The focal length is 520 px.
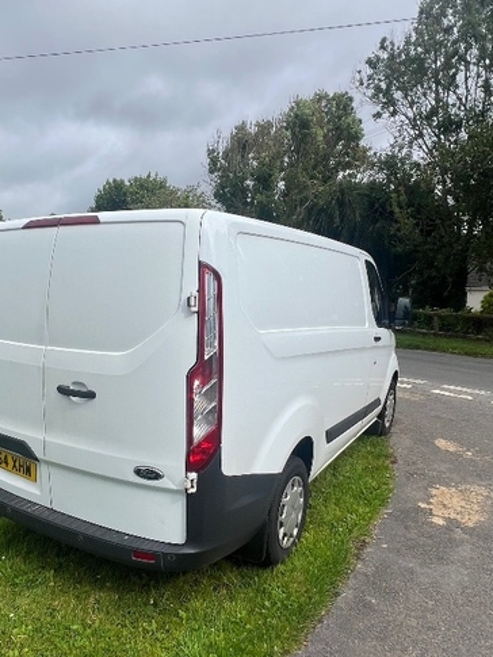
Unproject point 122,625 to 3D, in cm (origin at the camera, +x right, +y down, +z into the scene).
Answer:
(-63, 152, 249)

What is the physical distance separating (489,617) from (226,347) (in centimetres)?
212

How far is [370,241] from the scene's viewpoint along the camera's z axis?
81.5 ft

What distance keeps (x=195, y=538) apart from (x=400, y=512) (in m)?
2.39

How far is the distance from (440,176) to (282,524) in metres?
22.2

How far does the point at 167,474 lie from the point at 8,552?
155 cm

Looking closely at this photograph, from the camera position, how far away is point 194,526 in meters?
2.42

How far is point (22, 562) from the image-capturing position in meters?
2.97

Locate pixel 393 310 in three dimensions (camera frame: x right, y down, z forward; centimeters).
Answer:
(154, -16, 584)

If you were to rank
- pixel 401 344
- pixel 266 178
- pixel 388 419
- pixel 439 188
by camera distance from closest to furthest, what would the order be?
pixel 388 419 < pixel 401 344 < pixel 439 188 < pixel 266 178

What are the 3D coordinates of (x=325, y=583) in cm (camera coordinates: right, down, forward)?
(47, 153, 305)

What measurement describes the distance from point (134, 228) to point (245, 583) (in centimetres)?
210

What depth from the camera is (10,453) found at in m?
2.93

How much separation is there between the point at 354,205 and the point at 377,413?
20063 mm

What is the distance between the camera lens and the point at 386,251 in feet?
80.3

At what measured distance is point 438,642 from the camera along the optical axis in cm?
264

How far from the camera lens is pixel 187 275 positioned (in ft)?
7.88

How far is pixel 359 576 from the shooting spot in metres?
3.23

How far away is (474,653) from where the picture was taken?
2578 mm

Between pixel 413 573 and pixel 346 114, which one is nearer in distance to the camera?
pixel 413 573

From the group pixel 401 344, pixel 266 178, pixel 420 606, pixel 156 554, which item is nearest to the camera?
pixel 156 554

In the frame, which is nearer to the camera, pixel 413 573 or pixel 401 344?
pixel 413 573

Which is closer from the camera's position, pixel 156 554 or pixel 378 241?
pixel 156 554
